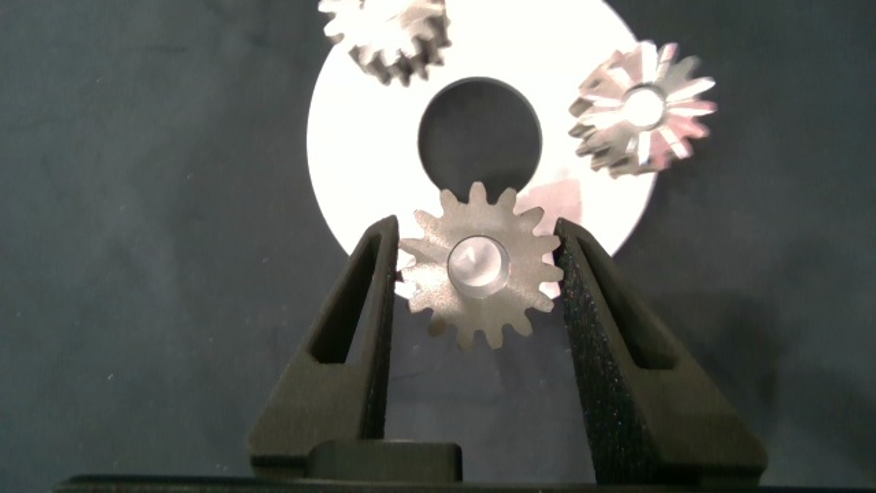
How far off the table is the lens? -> 189 millimeters
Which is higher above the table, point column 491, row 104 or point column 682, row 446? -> Point column 682, row 446
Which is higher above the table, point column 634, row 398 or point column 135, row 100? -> Point column 634, row 398
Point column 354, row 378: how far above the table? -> 119 millimeters
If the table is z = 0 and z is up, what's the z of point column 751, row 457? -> 126 millimeters
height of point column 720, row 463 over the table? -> 127 millimeters
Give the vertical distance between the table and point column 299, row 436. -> 127 millimeters
